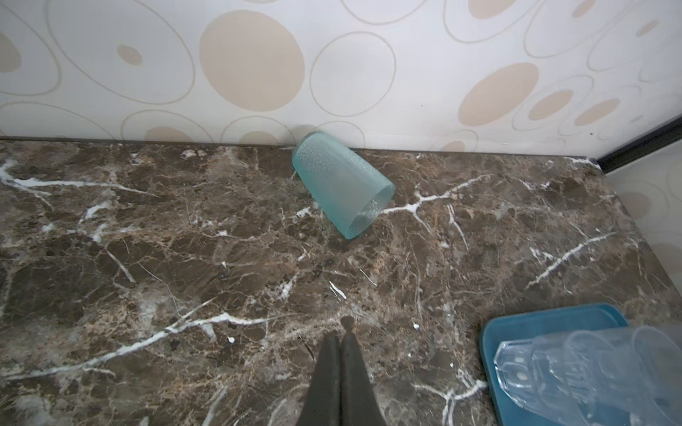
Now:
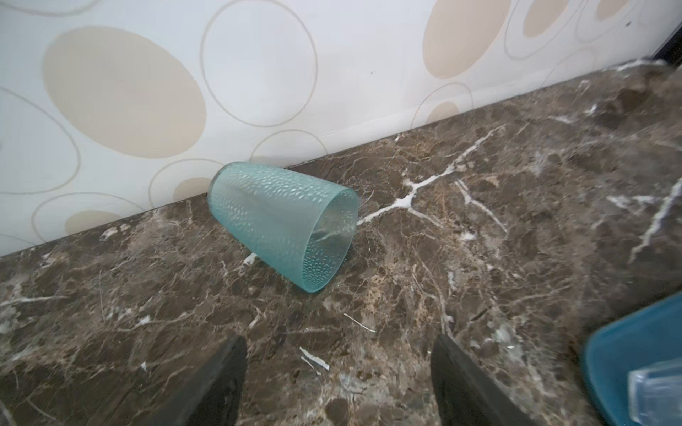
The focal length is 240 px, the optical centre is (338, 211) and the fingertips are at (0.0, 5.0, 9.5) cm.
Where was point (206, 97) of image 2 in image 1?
[305, 81]
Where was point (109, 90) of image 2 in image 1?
[242, 53]
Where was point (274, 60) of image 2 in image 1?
[363, 75]
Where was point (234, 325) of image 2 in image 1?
[288, 255]
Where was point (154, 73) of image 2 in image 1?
[280, 54]
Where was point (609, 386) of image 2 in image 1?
[490, 346]
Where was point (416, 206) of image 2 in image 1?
[418, 213]
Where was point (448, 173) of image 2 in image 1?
[444, 197]
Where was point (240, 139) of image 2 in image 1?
[310, 116]
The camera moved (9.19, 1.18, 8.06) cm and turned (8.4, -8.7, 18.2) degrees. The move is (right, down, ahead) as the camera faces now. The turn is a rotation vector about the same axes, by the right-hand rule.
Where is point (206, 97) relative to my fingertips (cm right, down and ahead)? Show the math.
In image 1: (305, 81)
Lens distortion: small
Without the rotation = (305, 81) rotated by (-8.4, 8.7, -18.2) degrees = (312, 135)
Disparity in x = 312 - 206 = 106 px
Pixels from centre = 312 - 338 = -26 px
Depth = (focal length * move right - pixels from centre * move ahead) / disparity = (240 * 9.19 - (-26) * 8.06) / 106 = (2205.6 - (-209.56)) / 106 = 2415.16 / 106 = 22.8 cm
Right of the camera ≈ -12.5 cm
Down from the camera ≈ -10.2 cm
Offset = (right, down, depth) - fingertips = (-12.5, -10.2, 22.8) - (0.0, 5.0, 9.5) = (-12.5, -15.2, 13.3) cm
Between the fingers? no
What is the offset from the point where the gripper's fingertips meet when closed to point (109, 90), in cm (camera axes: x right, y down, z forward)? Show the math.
In image 1: (242, 53)
Lens distortion: small
Without the rotation = (242, 53) rotated by (-8.4, 8.7, -18.2) degrees = (253, 133)
Disparity in x = 253 - 109 = 144 px
Pixels from centre = 253 - 338 = -85 px
Depth = (focal length * move right - pixels from centre * move ahead) / disparity = (240 * 9.19 - (-85) * 8.06) / 144 = (2205.6 - (-685.1)) / 144 = 2890.7 / 144 = 20.1 cm
Right of the camera ≈ -19.3 cm
Down from the camera ≈ -9.5 cm
Offset = (right, down, depth) - fingertips = (-19.3, -9.5, 20.1) - (0.0, 5.0, 9.5) = (-19.3, -14.5, 10.6) cm
Between the fingers? no
